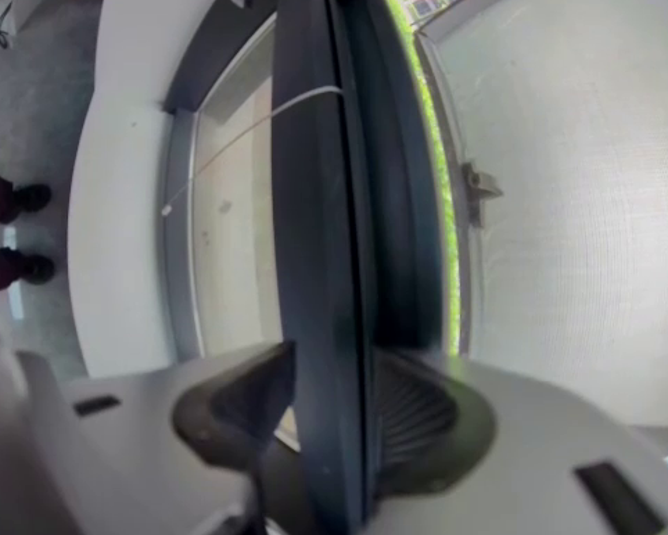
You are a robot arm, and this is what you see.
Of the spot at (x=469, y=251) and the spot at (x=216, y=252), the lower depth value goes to the spot at (x=469, y=251).
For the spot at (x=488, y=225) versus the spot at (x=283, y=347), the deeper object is the spot at (x=488, y=225).
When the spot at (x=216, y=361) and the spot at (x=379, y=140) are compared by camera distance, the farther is the spot at (x=379, y=140).
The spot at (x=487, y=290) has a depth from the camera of 33.0 cm.
